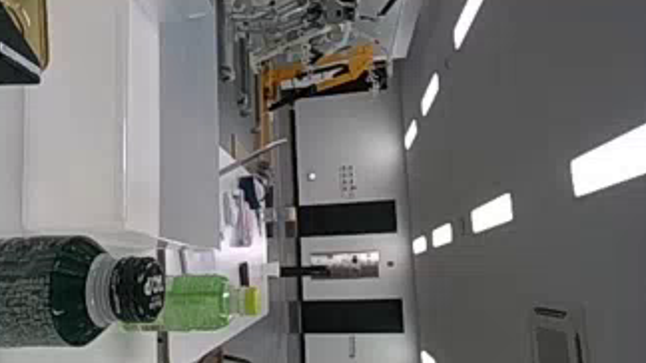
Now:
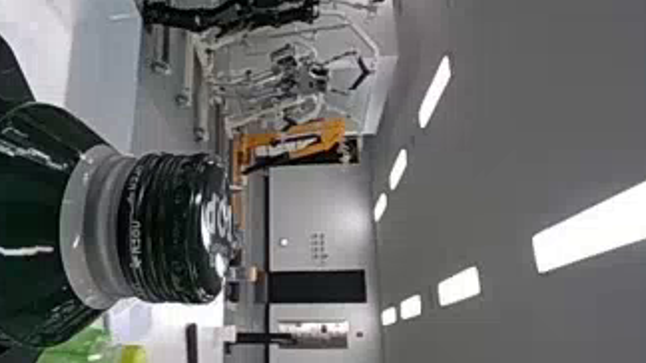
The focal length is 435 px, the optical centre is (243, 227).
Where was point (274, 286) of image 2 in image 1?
[303, 220]
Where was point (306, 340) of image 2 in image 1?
[337, 270]
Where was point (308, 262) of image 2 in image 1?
[336, 195]
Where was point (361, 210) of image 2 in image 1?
[392, 139]
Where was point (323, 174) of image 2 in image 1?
[351, 104]
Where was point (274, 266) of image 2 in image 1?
[302, 200]
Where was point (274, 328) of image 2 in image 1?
[306, 261]
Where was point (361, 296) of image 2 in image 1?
[392, 225]
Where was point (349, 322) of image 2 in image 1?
[380, 251]
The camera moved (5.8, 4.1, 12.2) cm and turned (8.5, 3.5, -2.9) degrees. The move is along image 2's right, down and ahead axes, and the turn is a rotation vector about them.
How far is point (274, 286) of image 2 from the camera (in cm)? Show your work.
In image 1: (303, 220)
Lens distortion: small
With the camera's turn undone = (303, 220) rotated by (-8.5, -3.5, 2.9) degrees = (275, 287)
Shift in x = 275 - 274 = 1 px, too small to triangulate
Depth by eye ≈ 736.1 cm
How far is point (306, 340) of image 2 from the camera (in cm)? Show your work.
In image 1: (337, 270)
Lens distortion: small
With the camera's turn undone = (337, 270) rotated by (-8.5, -3.5, 2.9) degrees = (308, 340)
Shift in x = 308 - 306 = 2 px, too small to triangulate
Depth by eye ≈ 721.4 cm
